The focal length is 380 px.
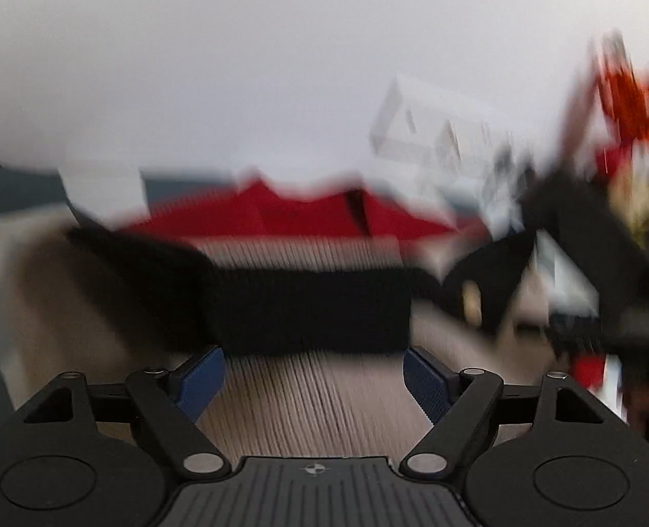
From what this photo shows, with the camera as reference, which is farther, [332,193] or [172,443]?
[332,193]

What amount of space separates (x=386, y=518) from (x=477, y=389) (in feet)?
0.169

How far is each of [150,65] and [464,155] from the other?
48.5 centimetres

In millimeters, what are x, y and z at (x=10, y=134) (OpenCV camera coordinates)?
(-319, -132, 273)

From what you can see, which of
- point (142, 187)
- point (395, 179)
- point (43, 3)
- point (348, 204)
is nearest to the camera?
point (43, 3)

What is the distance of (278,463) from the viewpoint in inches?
2.39

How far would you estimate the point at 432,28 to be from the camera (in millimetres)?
398

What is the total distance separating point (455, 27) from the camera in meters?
0.405

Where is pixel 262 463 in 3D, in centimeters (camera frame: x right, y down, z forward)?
(-1.1, 3.6, 6.1)

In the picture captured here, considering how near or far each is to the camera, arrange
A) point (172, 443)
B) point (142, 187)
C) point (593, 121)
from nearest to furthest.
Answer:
1. point (172, 443)
2. point (142, 187)
3. point (593, 121)

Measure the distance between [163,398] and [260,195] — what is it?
1.022ft

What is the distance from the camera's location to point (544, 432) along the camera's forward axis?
0.208 ft

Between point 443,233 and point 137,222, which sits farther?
point 443,233

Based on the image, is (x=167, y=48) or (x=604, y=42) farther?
(x=604, y=42)

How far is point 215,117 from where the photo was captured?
0.378 metres

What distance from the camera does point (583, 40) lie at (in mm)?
487

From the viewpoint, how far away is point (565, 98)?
1.901ft

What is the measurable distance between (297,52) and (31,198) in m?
0.315

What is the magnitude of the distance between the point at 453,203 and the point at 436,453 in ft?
1.854

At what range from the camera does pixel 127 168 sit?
1.215 ft

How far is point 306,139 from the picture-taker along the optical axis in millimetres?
448

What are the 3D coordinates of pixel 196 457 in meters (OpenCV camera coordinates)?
(-0.023, 0.036, 0.061)

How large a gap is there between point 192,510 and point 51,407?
2.16 inches
